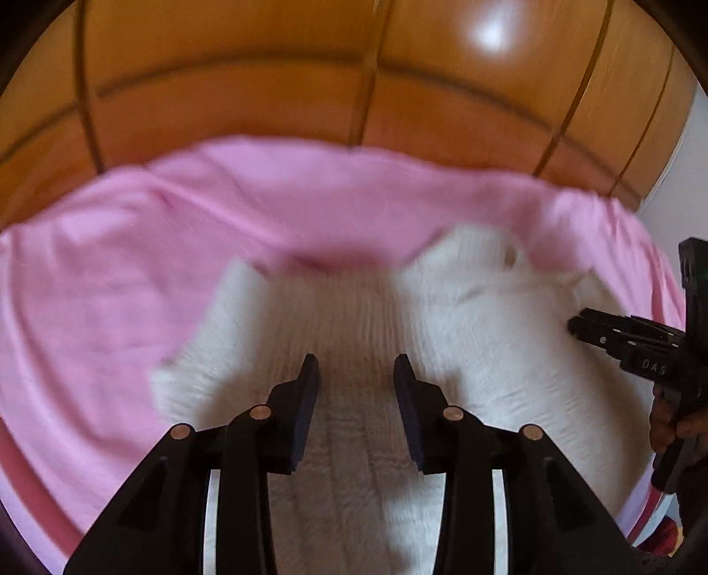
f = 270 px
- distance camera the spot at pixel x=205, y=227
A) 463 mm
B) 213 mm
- B)
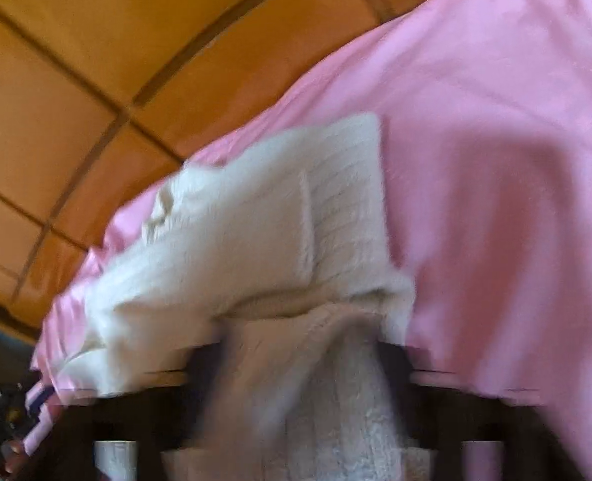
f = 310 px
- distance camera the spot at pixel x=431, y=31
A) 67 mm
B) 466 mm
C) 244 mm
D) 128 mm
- C)
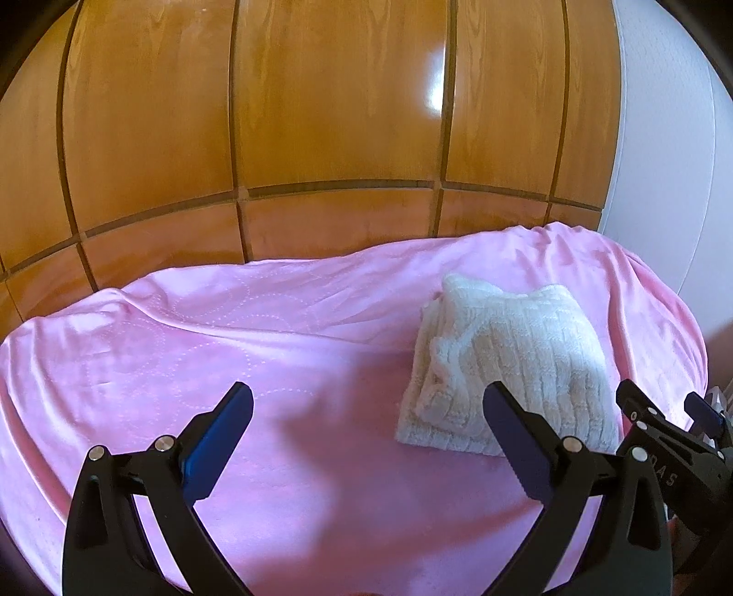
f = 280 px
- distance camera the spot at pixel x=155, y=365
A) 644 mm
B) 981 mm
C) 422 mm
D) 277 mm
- D)
